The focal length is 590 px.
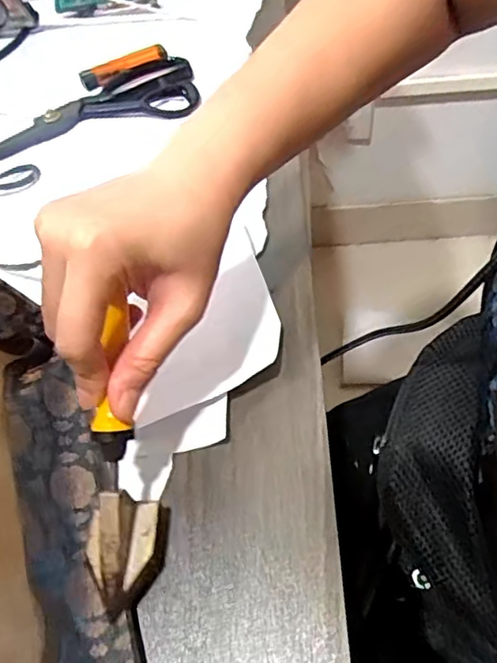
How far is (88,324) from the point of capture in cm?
25.3

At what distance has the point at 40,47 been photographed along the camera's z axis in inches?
23.51

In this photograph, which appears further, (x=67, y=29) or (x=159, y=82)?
(x=67, y=29)

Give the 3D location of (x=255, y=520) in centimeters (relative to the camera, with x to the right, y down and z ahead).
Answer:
(0.4, 10.1, 31.9)

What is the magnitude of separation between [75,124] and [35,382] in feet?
0.906

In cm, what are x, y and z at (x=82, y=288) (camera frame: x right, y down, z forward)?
(-6.9, -1.8, 24.8)

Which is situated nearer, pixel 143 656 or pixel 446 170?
pixel 143 656

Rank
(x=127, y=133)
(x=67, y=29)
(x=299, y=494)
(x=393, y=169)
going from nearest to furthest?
(x=299, y=494), (x=127, y=133), (x=67, y=29), (x=393, y=169)

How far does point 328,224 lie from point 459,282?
32.6 centimetres

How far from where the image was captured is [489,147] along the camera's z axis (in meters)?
1.185

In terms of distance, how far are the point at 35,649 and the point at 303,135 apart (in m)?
0.279

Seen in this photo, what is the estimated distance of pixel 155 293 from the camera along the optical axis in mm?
280

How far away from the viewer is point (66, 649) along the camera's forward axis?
0.871 feet

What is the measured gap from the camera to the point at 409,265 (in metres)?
1.337

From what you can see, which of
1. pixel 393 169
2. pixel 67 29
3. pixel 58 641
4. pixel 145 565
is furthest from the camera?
pixel 393 169

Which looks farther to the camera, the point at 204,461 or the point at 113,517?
the point at 204,461

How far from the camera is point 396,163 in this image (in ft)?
3.910

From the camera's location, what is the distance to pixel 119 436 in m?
0.285

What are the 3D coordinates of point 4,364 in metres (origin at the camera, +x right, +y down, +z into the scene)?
(-0.135, 0.018, 0.334)

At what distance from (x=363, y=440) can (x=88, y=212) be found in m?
0.339

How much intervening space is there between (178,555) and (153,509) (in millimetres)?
29

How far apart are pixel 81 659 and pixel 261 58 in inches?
12.21

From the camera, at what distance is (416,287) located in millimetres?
1317
